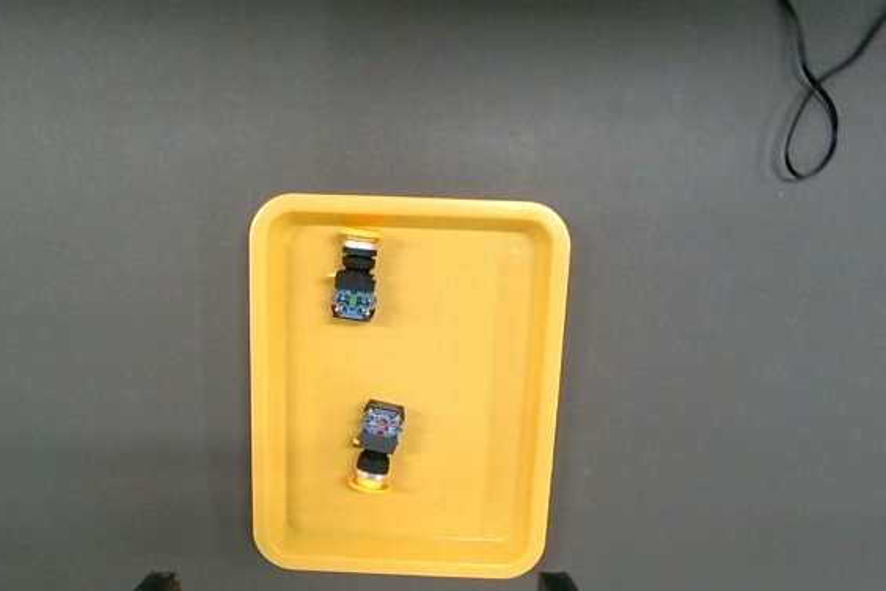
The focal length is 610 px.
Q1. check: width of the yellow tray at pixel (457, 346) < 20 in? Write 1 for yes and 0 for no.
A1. 1

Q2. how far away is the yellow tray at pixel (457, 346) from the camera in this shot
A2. It's 54.5 cm away.

